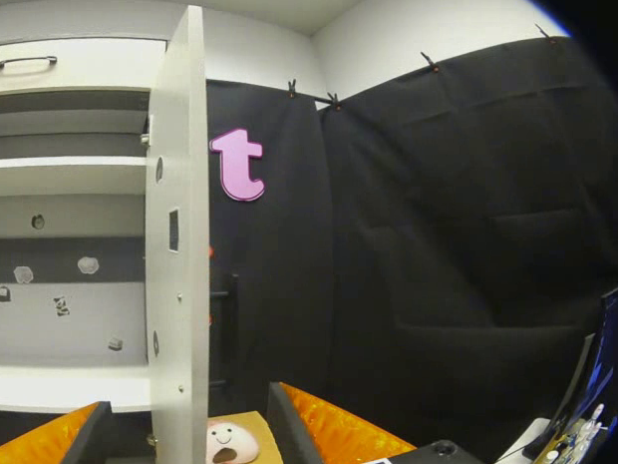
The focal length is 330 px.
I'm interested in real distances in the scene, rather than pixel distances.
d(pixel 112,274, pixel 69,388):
9.2 cm
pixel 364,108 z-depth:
36.6 cm
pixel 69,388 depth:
11.3 cm
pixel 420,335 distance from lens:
29.9 cm
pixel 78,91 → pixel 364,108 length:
32.5 cm
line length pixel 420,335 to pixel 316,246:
15.8 cm
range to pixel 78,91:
10.9 cm
